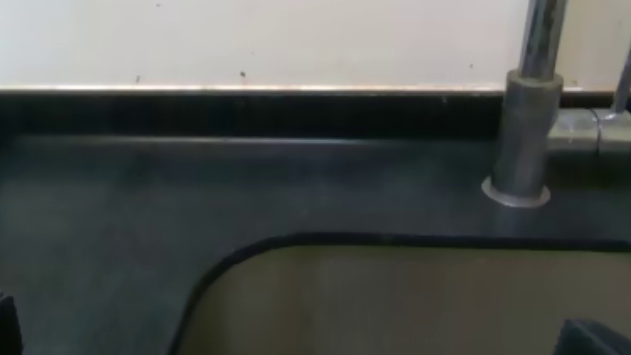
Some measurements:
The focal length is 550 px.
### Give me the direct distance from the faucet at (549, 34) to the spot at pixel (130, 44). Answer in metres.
Approximately 0.318 metres.

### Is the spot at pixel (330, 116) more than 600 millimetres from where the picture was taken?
No.

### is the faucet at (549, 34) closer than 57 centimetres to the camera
Yes.

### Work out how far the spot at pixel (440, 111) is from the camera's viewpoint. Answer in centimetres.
Approximately 43.4 centimetres.

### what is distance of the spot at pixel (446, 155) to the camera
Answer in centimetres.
Approximately 41.6 centimetres.

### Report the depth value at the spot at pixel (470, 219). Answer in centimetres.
Approximately 34.8 centimetres.

